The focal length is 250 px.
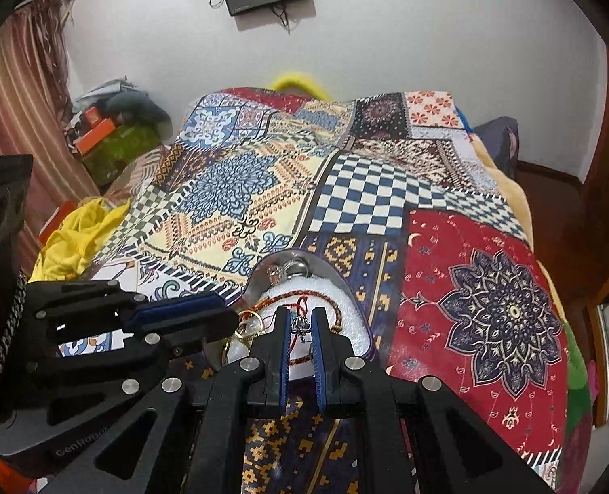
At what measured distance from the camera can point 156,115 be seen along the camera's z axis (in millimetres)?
1283

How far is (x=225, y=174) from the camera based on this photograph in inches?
11.71

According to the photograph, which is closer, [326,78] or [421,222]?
[421,222]

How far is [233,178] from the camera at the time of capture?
0.288m

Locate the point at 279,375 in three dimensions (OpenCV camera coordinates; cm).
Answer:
(-0.8, 4.3, 7.6)

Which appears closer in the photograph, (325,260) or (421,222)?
(325,260)

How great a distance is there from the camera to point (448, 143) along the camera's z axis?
409 mm

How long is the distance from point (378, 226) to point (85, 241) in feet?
2.019

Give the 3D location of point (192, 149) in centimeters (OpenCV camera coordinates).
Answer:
(-24.5, -21.9, 48.6)

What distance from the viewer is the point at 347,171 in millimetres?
264

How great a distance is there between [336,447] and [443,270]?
0.461 ft

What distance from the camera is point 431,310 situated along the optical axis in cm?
14.8

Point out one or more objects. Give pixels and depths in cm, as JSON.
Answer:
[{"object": "small silver pendant", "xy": [301, 325], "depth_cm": 14.2}]

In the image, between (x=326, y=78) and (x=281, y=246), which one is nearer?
(x=281, y=246)

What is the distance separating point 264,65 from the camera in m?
1.063

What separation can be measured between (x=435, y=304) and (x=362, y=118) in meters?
0.537

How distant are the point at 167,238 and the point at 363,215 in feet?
0.682

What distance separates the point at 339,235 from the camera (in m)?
0.212
